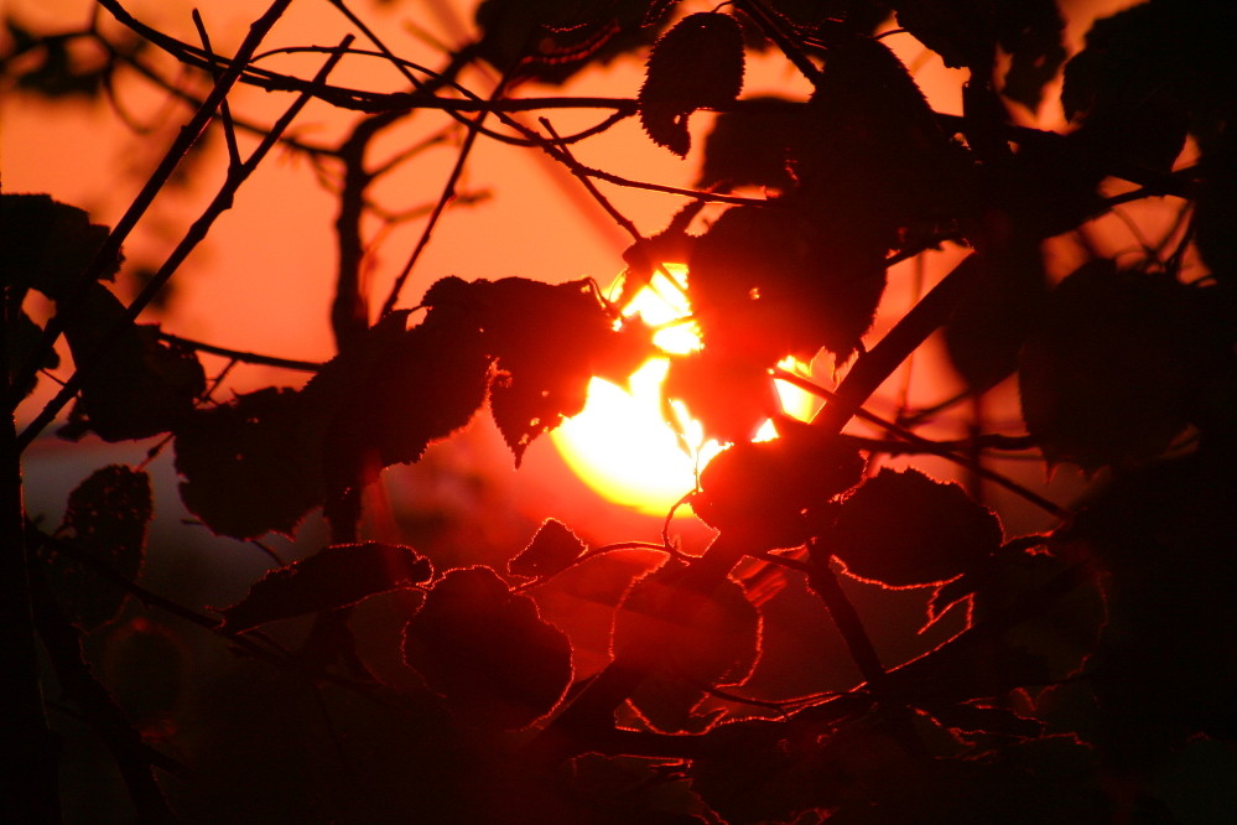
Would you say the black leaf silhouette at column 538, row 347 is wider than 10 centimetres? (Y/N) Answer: N
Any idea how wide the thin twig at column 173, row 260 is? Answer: 0.3 centimetres
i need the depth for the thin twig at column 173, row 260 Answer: 26.7 centimetres
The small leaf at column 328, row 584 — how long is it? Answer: 5.9 centimetres
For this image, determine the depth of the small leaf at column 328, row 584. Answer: 28.5 centimetres
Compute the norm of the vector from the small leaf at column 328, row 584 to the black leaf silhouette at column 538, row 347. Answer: 8.6 centimetres
